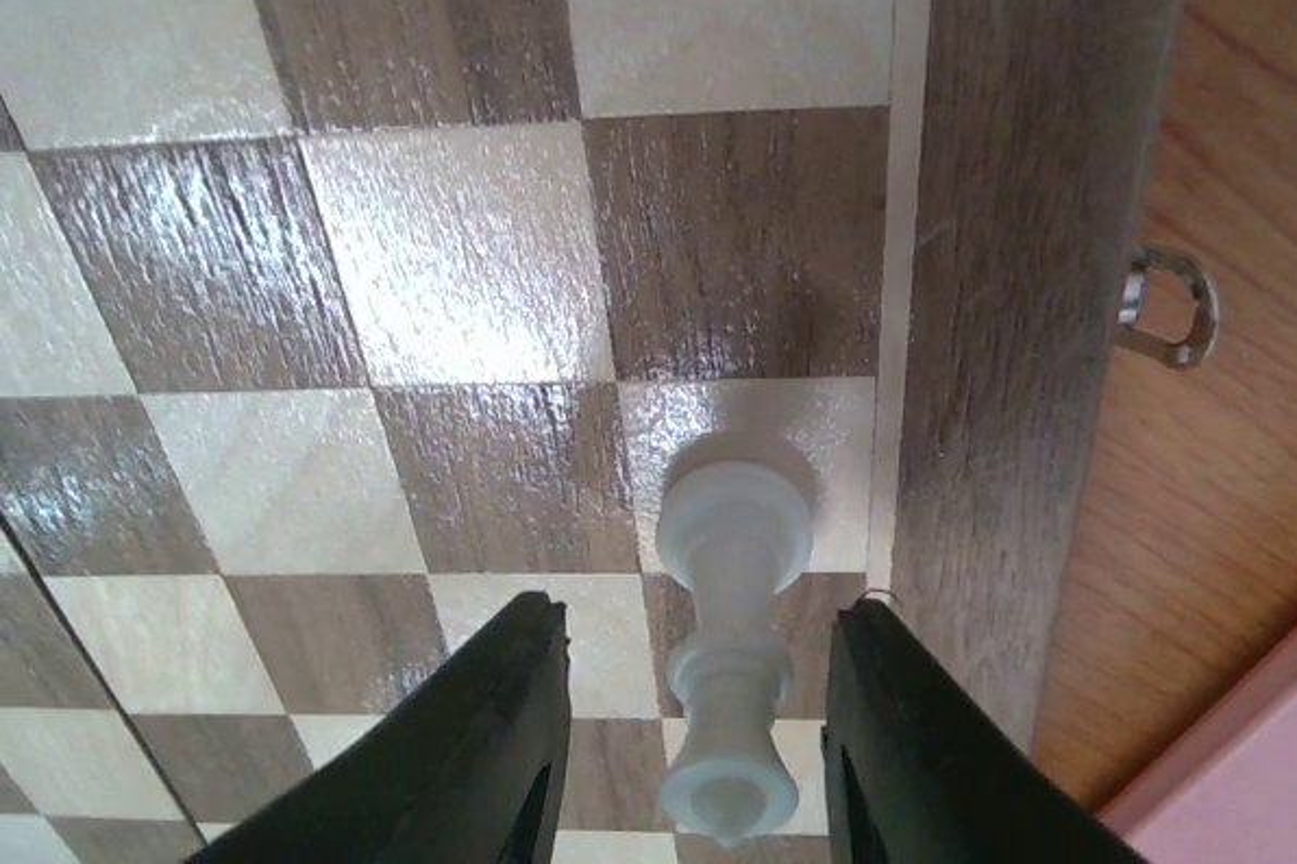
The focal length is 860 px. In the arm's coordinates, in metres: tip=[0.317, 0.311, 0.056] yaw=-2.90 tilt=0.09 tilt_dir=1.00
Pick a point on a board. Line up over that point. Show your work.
Board: pixel (329, 255)
Spot straight below the gripper: (706, 642)
Error right in the picture ≈ -0.042 m
Error up in the picture ≈ 0.038 m
Picture right, in the arm's axes = (cos(yaw), sin(yaw)) = (cos(-2.90), sin(-2.90)) = (-0.971, -0.239)
Picture up, in the arm's axes = (-sin(yaw), cos(yaw)) = (0.239, -0.971)
Move = error right * picture right + error up * picture up = -0.042 * (-0.971, -0.239) + 0.038 * (0.239, -0.971) = (0.050, -0.027) m
New position = tip + move = (0.317, 0.311) + (0.050, -0.027) = (0.367, 0.284) m
Length of the move = sqrt(0.050^2 + (-0.027)^2) = 0.057 m
Lined up already (within 0.02 m)? 0.057 >= 0.02, so no
